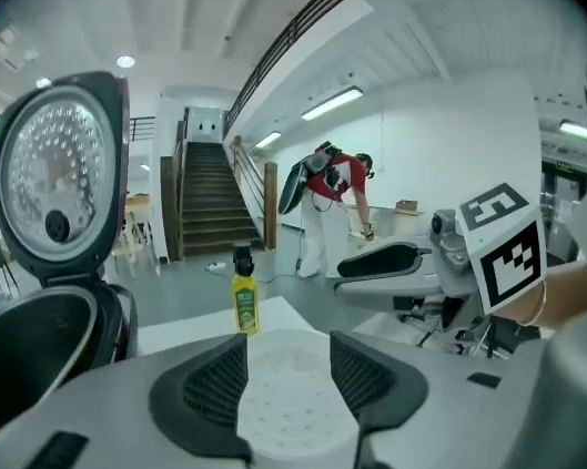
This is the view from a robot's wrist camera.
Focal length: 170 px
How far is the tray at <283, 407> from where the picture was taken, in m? 0.177 m
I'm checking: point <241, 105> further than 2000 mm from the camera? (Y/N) Y
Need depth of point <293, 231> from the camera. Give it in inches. 151.0 in
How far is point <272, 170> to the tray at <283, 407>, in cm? 248.6 cm
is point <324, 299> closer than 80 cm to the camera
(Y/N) N
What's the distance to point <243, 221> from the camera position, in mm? 2812 mm
